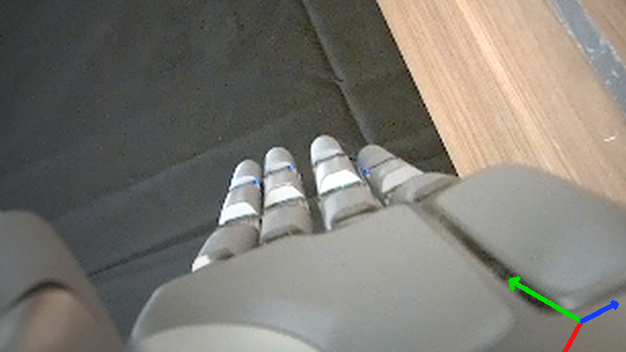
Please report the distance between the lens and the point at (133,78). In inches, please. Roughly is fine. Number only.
24
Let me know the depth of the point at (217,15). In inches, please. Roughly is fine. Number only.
24
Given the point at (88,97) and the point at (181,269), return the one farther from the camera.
point at (88,97)
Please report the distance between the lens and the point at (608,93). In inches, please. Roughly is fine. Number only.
11
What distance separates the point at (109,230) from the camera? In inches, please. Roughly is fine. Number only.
21
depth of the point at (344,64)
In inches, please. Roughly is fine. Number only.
23
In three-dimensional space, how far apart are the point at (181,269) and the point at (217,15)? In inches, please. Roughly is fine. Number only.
13
